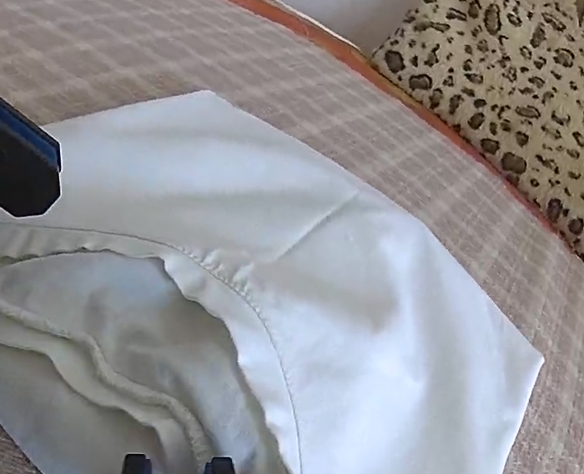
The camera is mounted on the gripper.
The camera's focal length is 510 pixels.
Along the camera's viewing axis, the spot at pixel (100, 20) is 354 millimetres out.
The spot at pixel (128, 126) lies at roughly 216 millimetres from the camera.
The spot at pixel (216, 167) appears at a camera distance of 213 millimetres.
The depth of the spot at pixel (142, 2) is 424 millimetres.
The camera is separated from the spot at pixel (343, 24) by 648 millimetres.
Weighing the spot at pixel (328, 82) against the spot at pixel (279, 109) for camera distance, the nearer is the spot at pixel (279, 109).
The spot at pixel (142, 2) and the spot at pixel (328, 82) sit about 179 millimetres from each other.
